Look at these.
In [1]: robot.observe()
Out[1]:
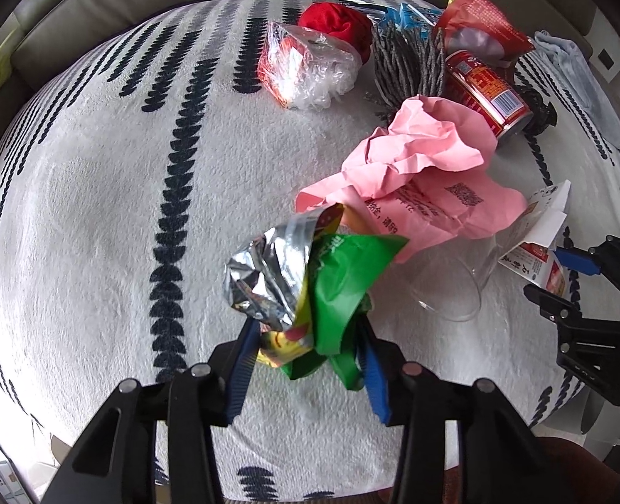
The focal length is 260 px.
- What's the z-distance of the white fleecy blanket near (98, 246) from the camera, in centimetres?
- 15.0cm
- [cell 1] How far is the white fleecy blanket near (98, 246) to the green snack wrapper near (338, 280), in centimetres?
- 18.9cm
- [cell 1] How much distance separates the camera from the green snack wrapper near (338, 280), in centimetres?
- 8.1cm
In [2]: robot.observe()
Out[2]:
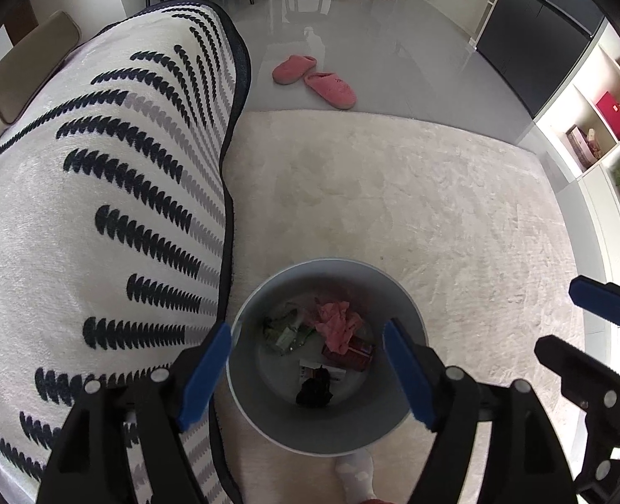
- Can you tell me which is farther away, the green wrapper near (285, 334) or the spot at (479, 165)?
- the spot at (479, 165)
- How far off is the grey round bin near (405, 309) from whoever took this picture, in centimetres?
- 28.2cm
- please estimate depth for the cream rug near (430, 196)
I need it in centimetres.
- 64.5cm
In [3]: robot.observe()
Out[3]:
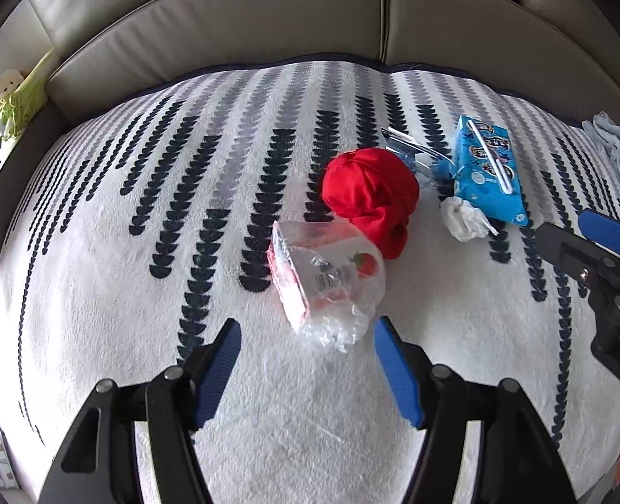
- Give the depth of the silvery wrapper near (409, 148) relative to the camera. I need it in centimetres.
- 19.7cm
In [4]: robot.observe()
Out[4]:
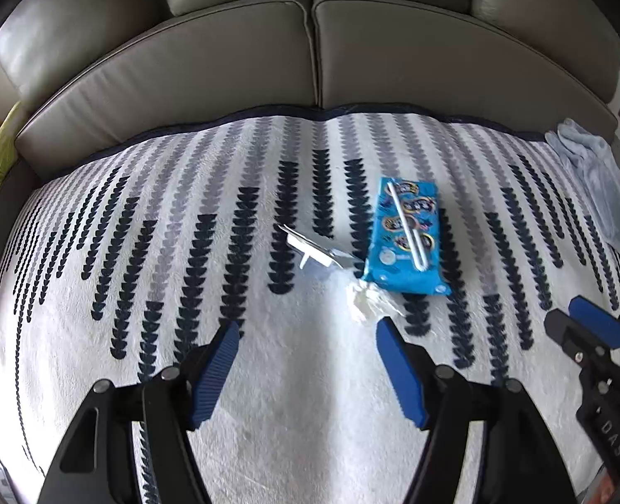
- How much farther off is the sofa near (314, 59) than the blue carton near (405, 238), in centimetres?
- 10.3cm
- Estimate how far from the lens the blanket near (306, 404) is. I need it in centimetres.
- 20.5cm
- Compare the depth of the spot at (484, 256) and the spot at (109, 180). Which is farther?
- the spot at (109, 180)
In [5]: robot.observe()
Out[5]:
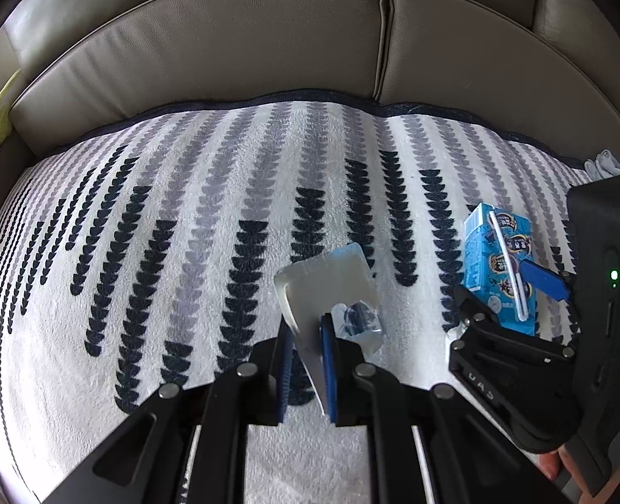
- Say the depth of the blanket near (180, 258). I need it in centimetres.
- 20.4cm
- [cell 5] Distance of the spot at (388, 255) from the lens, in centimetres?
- 22.4cm
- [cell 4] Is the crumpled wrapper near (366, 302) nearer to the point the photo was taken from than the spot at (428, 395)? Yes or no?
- no
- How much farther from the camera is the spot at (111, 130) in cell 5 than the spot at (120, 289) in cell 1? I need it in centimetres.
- 19.1cm
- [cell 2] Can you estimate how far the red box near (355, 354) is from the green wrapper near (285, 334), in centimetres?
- 14.3cm
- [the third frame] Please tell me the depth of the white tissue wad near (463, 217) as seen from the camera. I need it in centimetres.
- 19.1cm
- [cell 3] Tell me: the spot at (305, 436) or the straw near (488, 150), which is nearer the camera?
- the spot at (305, 436)
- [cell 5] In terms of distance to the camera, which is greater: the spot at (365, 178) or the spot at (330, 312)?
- the spot at (365, 178)
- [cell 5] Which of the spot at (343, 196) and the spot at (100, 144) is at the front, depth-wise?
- the spot at (343, 196)
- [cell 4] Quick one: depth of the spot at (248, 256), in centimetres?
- 26.8cm
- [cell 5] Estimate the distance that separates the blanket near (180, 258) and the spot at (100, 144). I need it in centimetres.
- 35.0cm
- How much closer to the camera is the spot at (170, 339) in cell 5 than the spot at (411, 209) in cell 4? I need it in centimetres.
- 6.5cm
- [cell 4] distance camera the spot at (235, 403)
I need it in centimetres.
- 20.0cm
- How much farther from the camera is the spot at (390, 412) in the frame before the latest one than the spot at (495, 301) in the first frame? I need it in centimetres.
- 3.4cm
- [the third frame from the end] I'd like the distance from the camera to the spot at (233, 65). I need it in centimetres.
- 38.7cm
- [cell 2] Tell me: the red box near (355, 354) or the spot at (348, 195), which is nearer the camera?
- the red box near (355, 354)
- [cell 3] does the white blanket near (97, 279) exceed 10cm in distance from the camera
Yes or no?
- yes
